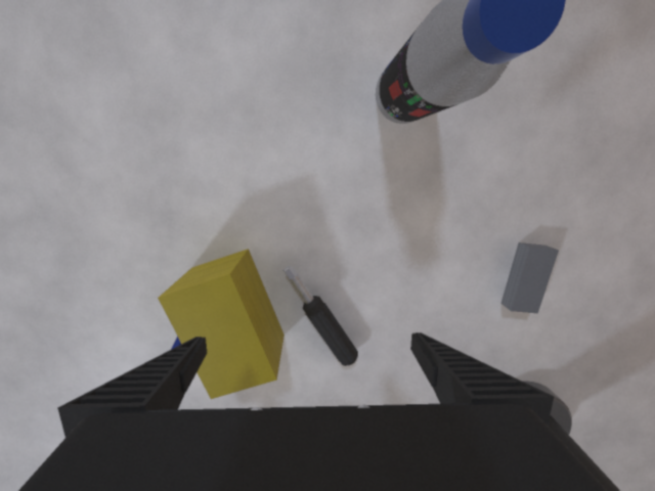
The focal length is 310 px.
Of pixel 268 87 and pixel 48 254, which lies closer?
pixel 268 87

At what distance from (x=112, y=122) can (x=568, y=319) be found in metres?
0.454

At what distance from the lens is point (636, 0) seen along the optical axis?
9.41 inches

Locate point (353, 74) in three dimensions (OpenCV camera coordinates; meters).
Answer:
(0.020, -0.136, 0.243)

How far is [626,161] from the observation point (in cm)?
27.2

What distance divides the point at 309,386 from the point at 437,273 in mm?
175

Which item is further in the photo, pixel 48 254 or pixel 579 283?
pixel 579 283

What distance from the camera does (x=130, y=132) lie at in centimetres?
24.6

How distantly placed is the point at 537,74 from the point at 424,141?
3.91 inches

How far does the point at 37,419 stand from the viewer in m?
0.318

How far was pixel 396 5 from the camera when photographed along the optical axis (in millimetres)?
232

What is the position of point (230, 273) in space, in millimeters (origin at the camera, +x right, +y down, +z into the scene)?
(-70, 20, 216)

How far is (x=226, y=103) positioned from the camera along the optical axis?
0.799ft

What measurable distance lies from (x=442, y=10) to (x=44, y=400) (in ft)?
1.559

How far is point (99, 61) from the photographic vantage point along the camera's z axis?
0.231 meters

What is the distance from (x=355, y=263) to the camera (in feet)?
0.937

